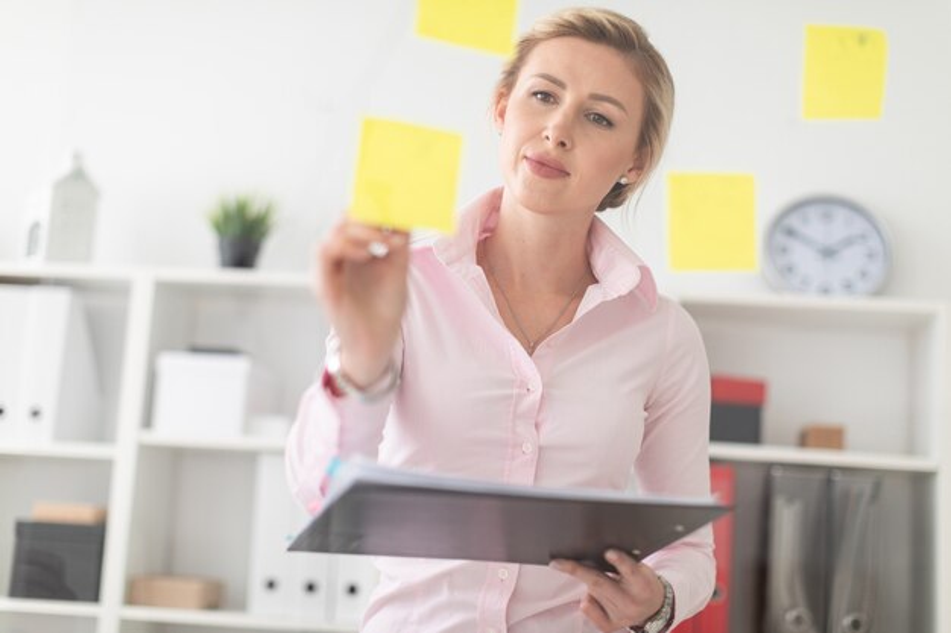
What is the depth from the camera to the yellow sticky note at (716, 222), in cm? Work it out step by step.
Opposite edges: (711, 172), (711, 271)
Real span parallel to the image plane ≈ 10.9 cm
Apparent span = 271 - 172 = 99 px
Focal length ≈ 1170 px
Distance from the camera = focal length * real span / apparent span = 1170 * 10.9 / 99 = 128.8 cm
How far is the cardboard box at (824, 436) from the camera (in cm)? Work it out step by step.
Opposite edges: (799, 435), (844, 437)
Real span parallel to the image plane ≈ 9.1 cm
Apparent span = sqrt((844 - 799)^2 + (437 - 435)^2) = 45 px
Distance from the camera = focal length * real span / apparent span = 1170 * 9.1 / 45 = 236.6 cm
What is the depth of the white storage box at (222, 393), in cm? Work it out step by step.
Opposite edges: (152, 396), (277, 396)
Real span parallel to the image plane ≈ 25.5 cm
Apparent span = 277 - 152 = 125 px
Distance from the camera = focal length * real span / apparent span = 1170 * 25.5 / 125 = 238.7 cm
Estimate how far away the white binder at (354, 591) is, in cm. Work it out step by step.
Opposite edges: (355, 556), (353, 628)
Real span parallel to the image plane ≈ 14.2 cm
Apparent span = sqrt((355 - 353)^2 + (628 - 556)^2) = 72 px
Distance from the camera = focal length * real span / apparent span = 1170 * 14.2 / 72 = 230.8 cm
